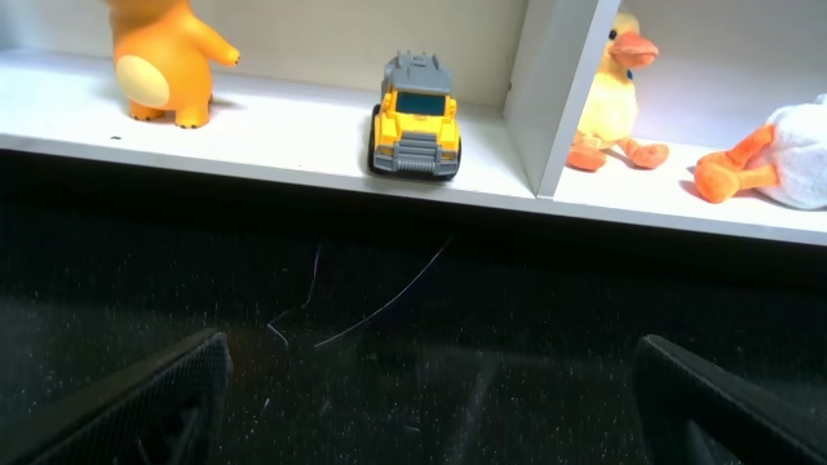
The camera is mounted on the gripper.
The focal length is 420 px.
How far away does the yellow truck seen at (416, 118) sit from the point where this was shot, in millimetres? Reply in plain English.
From the viewpoint of this photo, the yellow truck seen at (416, 118) is 269 millimetres away.

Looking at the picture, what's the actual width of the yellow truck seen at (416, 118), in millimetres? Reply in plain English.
The width across the yellow truck seen at (416, 118) works out to 54 millimetres.

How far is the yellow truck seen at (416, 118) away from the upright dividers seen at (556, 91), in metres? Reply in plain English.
The actual distance between the yellow truck seen at (416, 118) and the upright dividers seen at (556, 91) is close to 0.098 metres.

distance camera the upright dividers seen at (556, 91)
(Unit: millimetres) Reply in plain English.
Measured from the camera, the upright dividers seen at (556, 91) is 282 millimetres away.

